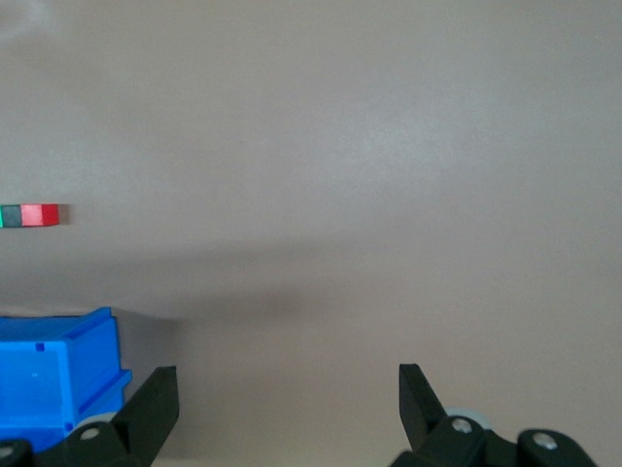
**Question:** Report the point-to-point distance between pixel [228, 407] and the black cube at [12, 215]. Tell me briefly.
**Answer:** roughly 47.5 centimetres

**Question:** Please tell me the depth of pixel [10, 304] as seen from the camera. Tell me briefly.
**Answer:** Close to 65.8 centimetres.

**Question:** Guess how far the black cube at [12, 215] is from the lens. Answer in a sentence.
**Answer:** The black cube at [12, 215] sits about 59.5 centimetres away.

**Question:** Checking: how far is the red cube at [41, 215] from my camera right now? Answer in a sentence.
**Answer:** It's about 59.5 centimetres away.

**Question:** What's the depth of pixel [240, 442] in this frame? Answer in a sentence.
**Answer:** I'd estimate 66.4 centimetres.

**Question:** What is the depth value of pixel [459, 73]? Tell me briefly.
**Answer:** Around 56.1 centimetres.

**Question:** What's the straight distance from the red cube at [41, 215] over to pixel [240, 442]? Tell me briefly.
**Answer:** roughly 50.7 centimetres

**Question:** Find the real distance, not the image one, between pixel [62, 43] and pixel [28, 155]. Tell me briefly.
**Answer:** approx 19.0 centimetres

